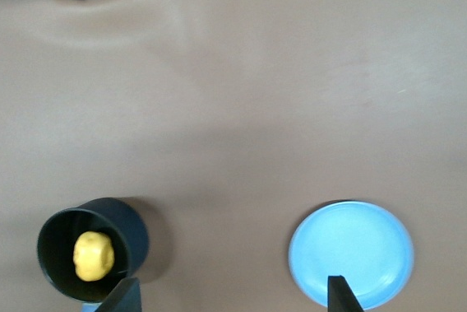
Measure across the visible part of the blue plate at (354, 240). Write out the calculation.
True size ≈ 20.4 cm
Edge pixels: (289, 249), (412, 259)
Apparent size = √((412 − 289)² + (259 − 249)²) = 123 px
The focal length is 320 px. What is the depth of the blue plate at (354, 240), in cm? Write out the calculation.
Distance from the camera = focal length × true size / apparent size = 320 × 20.4 / 123 = 53.1 cm
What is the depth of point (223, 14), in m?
0.514
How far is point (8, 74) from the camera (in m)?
0.585
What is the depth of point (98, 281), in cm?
58.3
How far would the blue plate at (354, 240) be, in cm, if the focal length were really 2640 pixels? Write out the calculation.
Distance from the camera = focal length × true size / apparent size = 2640 × 20.4 / 123 = 437.9 cm
